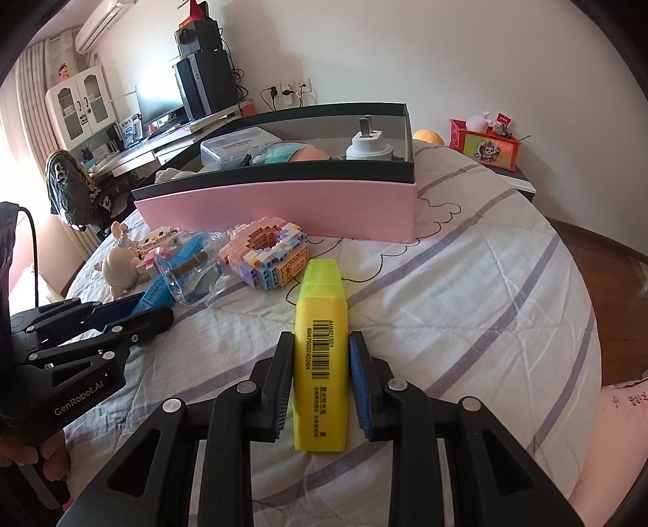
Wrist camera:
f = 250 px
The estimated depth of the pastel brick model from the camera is 14.7 cm.
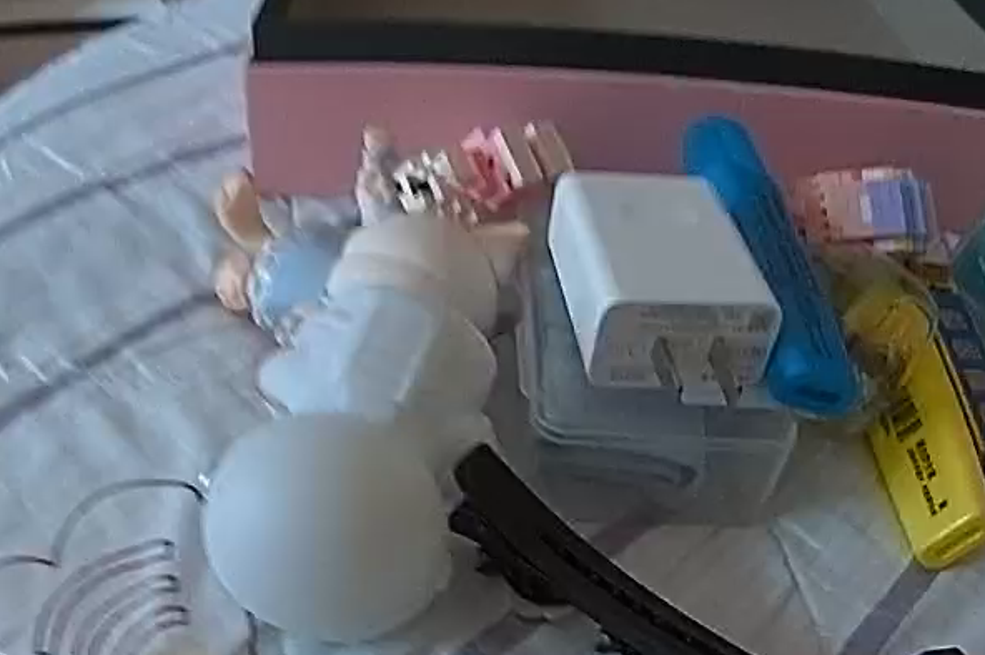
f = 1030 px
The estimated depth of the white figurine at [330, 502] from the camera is 18.9 cm.
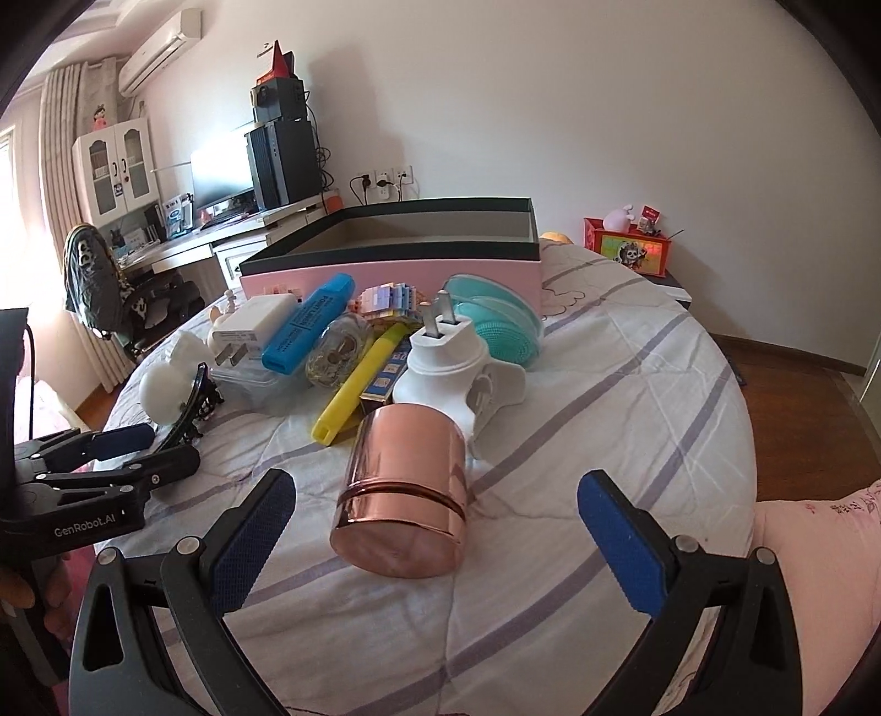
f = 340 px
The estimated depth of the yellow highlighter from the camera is 16.9 cm.
